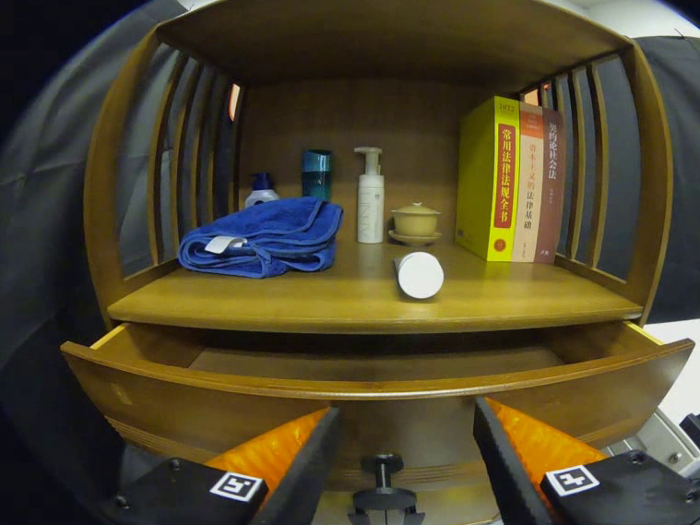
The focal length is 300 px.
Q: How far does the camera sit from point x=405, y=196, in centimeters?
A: That's 54 centimeters.
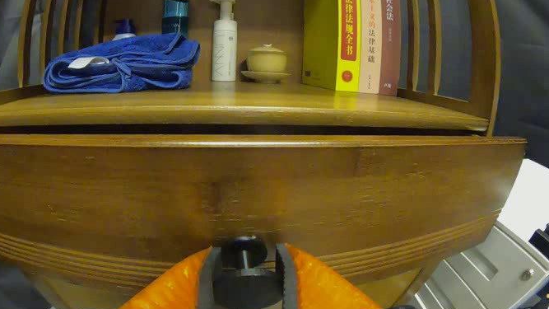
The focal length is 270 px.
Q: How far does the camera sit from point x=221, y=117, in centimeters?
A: That's 17 centimeters.
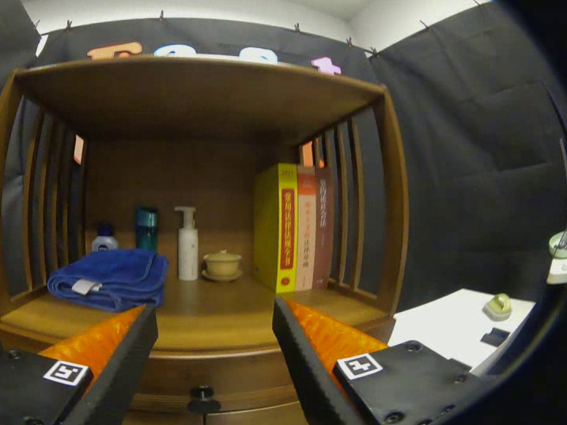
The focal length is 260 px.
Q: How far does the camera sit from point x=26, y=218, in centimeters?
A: That's 24 centimeters.
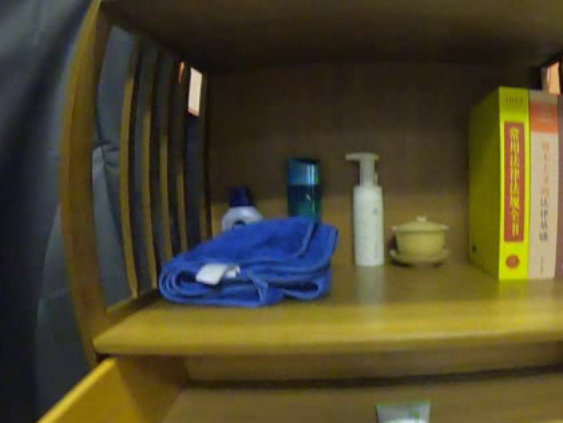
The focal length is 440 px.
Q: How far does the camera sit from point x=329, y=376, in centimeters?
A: That's 48 centimeters.
